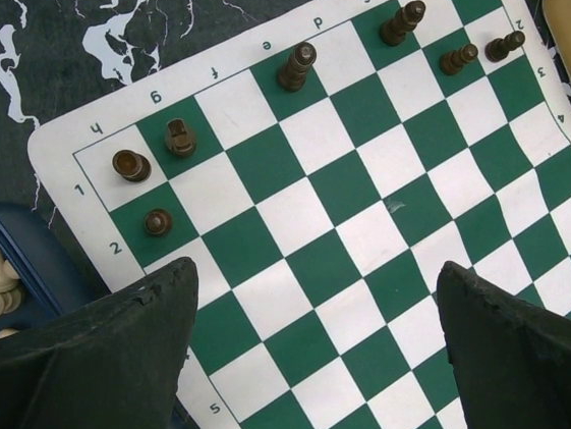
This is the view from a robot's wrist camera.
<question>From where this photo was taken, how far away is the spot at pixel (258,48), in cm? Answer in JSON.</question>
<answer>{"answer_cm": 26.9}</answer>
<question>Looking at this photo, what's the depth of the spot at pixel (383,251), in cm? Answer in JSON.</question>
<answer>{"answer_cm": 28.3}</answer>
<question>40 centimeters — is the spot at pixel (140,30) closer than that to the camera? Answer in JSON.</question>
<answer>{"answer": true}</answer>
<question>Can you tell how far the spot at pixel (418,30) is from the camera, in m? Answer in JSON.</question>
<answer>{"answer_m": 0.287}</answer>
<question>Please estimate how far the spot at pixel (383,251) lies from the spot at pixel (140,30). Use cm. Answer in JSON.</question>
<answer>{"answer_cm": 19.7}</answer>
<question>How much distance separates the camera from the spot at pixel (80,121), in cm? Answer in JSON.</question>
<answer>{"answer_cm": 25.3}</answer>
